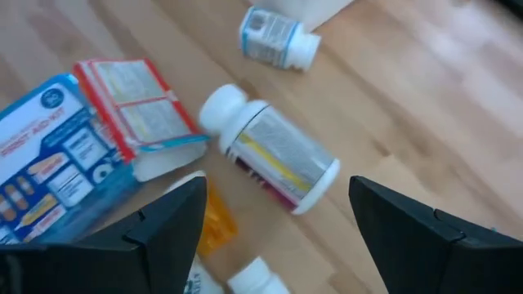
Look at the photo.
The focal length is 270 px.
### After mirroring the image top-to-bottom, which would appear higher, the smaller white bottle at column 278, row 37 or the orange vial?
the orange vial

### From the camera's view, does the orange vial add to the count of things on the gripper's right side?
no

